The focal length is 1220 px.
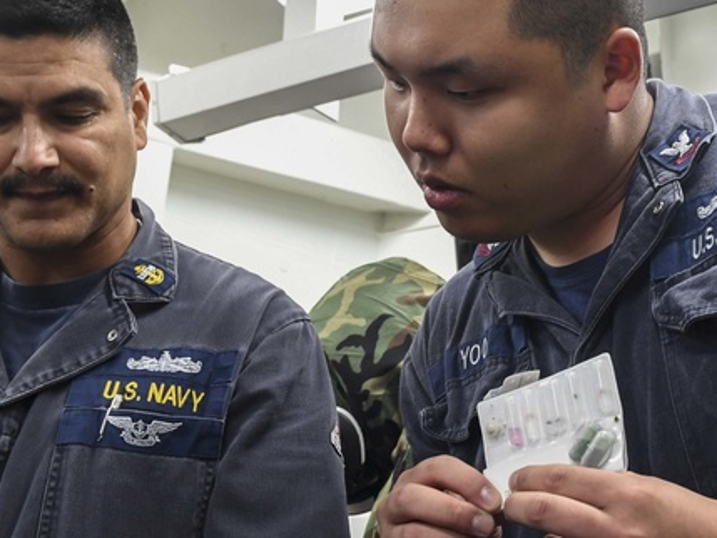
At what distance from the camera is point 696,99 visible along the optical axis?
1.27m

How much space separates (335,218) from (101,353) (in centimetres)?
400

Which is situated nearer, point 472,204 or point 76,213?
point 472,204

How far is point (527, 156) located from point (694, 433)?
0.32 m

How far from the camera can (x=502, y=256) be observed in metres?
1.35

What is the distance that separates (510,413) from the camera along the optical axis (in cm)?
114

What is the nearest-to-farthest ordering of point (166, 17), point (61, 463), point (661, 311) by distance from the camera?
1. point (661, 311)
2. point (61, 463)
3. point (166, 17)

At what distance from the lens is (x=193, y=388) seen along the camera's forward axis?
56.4 inches

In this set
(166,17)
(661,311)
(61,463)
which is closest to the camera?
(661,311)

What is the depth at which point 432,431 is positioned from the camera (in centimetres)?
136

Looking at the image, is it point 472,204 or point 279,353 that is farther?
point 279,353

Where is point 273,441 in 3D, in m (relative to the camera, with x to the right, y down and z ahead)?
(-0.10, 0.20, 1.38)

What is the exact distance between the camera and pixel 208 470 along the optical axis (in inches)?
54.5

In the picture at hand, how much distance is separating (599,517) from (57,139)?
92cm

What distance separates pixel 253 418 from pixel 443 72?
1.51 feet

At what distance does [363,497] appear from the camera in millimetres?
2211

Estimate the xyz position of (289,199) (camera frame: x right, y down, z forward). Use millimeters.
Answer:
(-293, -293, 5288)

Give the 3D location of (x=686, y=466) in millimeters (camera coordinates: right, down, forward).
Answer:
(291, 175, 1060)

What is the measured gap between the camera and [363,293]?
2314mm

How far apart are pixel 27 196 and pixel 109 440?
0.35 meters

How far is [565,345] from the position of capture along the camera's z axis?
3.97 feet

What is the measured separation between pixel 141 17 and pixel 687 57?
7.18ft

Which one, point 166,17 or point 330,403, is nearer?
point 330,403
